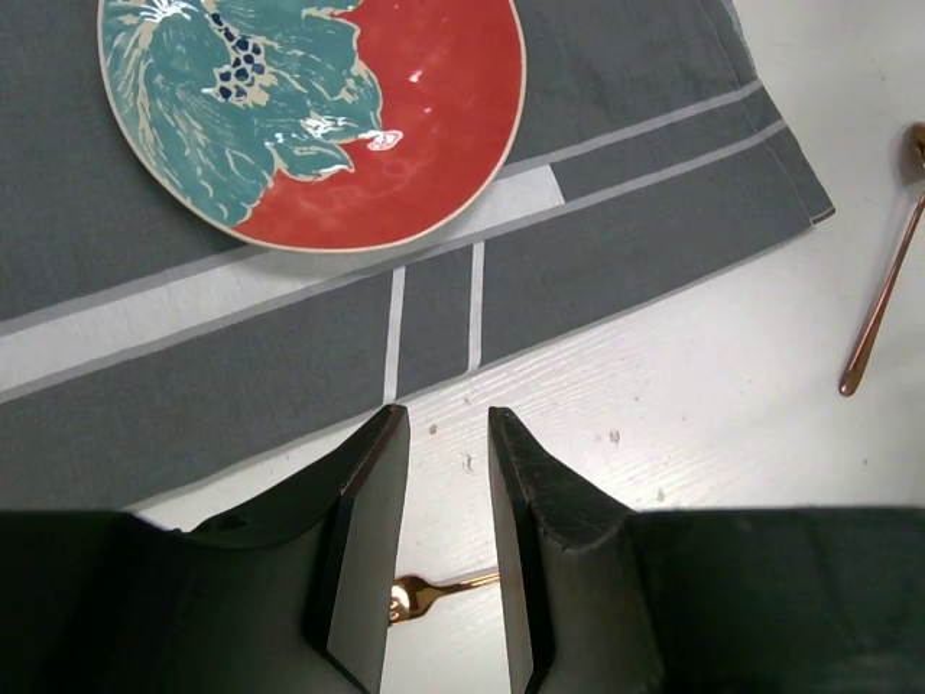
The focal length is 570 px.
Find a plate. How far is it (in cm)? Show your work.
Location: (336, 123)
Edge pixels: (119, 125), (516, 125)
Size in pixels = 516 - 119 = 397 px
Actual size ≈ 19.8 cm
Depth = focal length · actual size / size in pixels = 570 · 19.8 / 397 = 28.4 cm
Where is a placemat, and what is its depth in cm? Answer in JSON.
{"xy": [171, 350], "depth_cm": 28.5}
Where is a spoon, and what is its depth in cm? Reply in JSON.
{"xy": [859, 360], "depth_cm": 37.2}
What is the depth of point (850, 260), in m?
0.379
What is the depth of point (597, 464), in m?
0.332
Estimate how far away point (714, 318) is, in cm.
35.5
